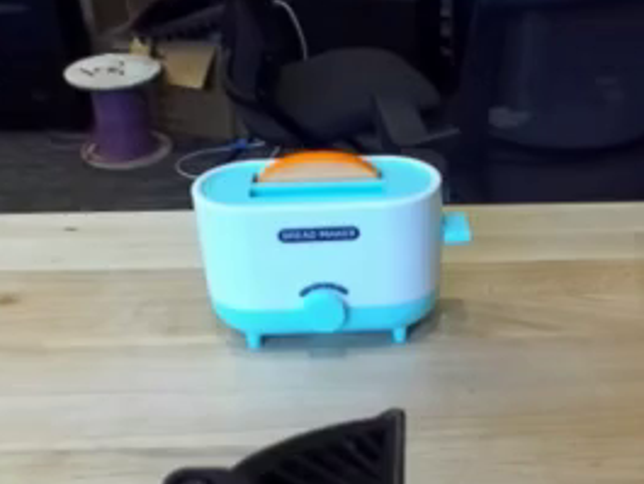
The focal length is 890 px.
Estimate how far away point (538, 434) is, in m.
0.438
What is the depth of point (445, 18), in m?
2.388
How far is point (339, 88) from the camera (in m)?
1.902
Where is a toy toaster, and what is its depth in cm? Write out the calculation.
Pixel: (326, 227)
Endpoints: (202, 252), (440, 244)
Apparent size = sqrt((440 - 202)**2 + (252 - 244)**2) = 238 px
True size ~ 13.2 cm
Depth = focal length * true size / apparent size = 890 * 13.2 / 238 = 49.4 cm
